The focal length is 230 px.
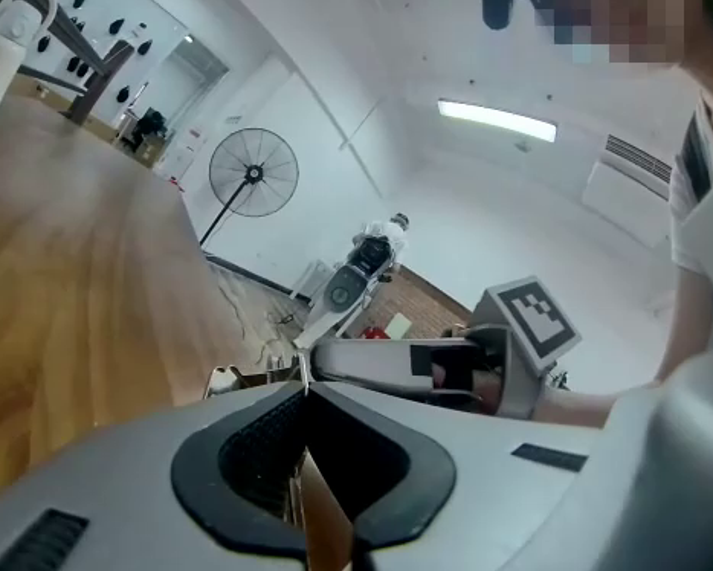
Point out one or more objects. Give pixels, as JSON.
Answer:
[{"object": "clip", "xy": [225, 380]}]

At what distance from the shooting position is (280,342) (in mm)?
1975

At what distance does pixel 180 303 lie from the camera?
206 millimetres

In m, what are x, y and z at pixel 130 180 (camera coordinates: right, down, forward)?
(-0.502, -0.236, 0.330)

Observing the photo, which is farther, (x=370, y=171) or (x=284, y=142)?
(x=370, y=171)

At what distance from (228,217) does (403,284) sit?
2.56 meters

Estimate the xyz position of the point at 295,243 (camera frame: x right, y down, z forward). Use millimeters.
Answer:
(-796, -556, 2914)

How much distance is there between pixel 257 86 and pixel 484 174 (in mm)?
3428

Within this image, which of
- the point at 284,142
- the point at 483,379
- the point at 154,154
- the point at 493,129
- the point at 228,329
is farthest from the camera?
the point at 154,154

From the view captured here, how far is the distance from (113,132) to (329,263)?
3.69m

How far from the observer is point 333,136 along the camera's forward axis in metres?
2.39

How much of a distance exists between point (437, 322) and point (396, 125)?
2.84m

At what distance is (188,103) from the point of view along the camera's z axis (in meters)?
4.12

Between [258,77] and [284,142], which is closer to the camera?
[284,142]

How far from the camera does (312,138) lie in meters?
2.22

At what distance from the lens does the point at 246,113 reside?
1811 millimetres

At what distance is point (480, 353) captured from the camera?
0.491 ft

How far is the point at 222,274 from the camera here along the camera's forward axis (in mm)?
2195
